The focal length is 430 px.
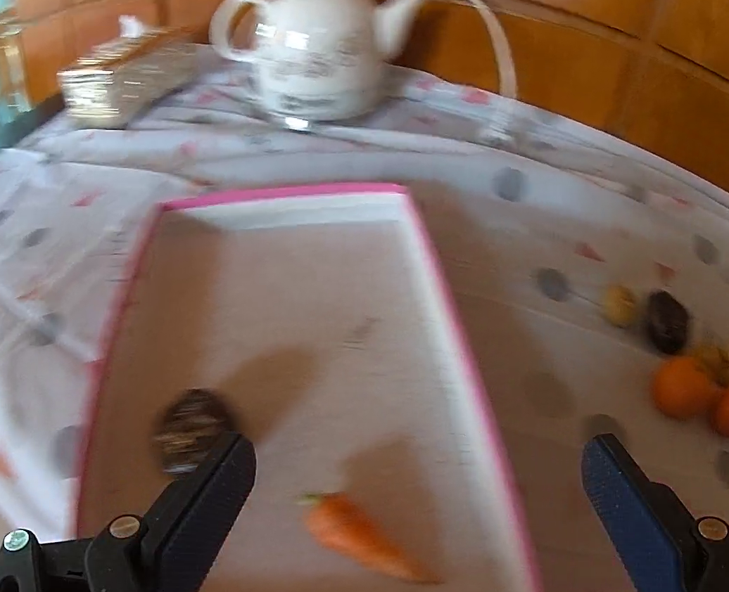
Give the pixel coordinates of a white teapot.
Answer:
(315,48)

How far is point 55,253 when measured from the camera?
0.306 meters

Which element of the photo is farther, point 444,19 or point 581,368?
point 444,19

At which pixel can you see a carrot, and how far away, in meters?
(364, 537), 0.154 meters

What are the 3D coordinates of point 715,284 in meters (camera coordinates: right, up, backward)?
(0.336, 0.015, -0.317)

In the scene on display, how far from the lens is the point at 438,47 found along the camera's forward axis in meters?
0.484

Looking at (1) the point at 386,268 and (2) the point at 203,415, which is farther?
(1) the point at 386,268

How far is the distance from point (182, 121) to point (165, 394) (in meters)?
0.387

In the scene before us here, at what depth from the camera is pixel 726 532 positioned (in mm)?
51

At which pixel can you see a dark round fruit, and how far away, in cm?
(195, 432), 17.8 cm

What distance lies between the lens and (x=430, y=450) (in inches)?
7.89

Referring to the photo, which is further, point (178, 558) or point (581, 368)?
point (581, 368)

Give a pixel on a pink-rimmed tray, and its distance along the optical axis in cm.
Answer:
[466,358], 20.5 cm

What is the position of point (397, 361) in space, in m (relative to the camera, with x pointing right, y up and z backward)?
(0.018, -0.036, -0.238)

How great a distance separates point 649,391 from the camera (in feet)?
0.753

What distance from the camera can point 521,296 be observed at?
280 mm

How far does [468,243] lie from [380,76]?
256 millimetres

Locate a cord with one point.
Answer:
(504, 62)

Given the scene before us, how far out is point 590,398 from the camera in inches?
8.86

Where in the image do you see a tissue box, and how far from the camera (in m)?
(125,80), 0.453 m

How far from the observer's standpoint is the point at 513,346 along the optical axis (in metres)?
0.250

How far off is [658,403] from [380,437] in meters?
0.176

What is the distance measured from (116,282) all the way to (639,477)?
323 mm
